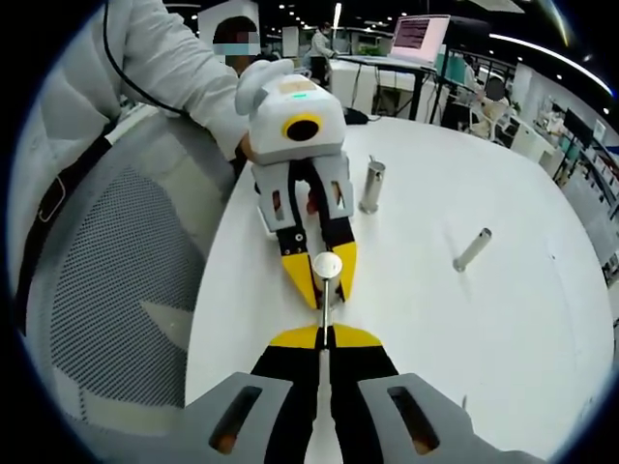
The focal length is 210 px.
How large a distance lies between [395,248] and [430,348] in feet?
0.375

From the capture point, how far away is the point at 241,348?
0.151 meters

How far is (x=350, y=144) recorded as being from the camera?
363 millimetres

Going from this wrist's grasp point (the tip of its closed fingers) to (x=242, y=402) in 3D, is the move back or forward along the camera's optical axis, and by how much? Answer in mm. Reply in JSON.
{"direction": "back", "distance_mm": 81}

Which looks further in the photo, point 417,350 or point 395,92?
point 395,92

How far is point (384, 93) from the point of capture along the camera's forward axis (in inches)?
71.81

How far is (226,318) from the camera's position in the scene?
0.168 m

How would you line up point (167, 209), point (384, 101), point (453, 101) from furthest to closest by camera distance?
point (384, 101) → point (453, 101) → point (167, 209)

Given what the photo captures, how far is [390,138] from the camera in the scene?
1.272 ft

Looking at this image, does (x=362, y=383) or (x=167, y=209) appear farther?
(x=167, y=209)

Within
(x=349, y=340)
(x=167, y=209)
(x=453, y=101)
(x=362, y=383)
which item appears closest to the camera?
(x=362, y=383)

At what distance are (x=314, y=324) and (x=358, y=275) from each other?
0.210 ft

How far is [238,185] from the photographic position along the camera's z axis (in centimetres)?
28.7

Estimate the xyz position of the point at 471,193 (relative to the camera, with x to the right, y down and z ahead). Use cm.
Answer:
(27.1, -7.6, 28.4)

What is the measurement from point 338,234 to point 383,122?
43.9 centimetres

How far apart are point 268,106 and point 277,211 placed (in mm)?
84

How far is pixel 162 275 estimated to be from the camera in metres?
0.183

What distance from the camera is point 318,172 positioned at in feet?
0.554

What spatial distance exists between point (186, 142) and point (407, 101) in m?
2.185

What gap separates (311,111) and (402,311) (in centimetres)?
17.9

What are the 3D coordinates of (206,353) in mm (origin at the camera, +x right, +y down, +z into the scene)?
(-102, 107, 145)

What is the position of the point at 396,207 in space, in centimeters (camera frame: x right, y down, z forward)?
(10.3, -3.9, 25.7)

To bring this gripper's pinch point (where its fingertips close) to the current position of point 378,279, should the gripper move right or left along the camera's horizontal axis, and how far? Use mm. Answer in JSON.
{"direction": "right", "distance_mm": 55}

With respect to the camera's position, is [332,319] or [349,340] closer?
[349,340]

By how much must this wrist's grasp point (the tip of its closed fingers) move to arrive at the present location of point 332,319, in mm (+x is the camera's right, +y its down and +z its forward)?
(8, 12, 45)

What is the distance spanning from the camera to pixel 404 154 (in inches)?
13.67

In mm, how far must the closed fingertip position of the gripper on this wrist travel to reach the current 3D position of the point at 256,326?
73
